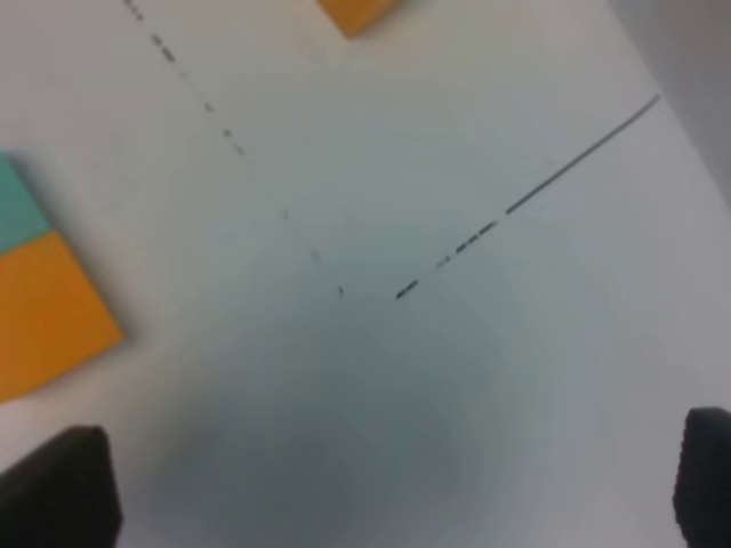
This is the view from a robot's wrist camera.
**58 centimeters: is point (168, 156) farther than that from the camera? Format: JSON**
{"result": false}

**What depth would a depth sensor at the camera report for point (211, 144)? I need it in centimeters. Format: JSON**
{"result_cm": 27.9}

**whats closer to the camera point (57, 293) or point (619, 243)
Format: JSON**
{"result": "point (57, 293)"}

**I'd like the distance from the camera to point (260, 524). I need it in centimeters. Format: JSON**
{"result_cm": 26.5}

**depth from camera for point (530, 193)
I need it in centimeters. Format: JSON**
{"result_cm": 34.4}

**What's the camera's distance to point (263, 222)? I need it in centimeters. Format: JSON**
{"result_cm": 28.2}

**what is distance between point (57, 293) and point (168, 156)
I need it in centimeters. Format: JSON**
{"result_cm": 6.8}

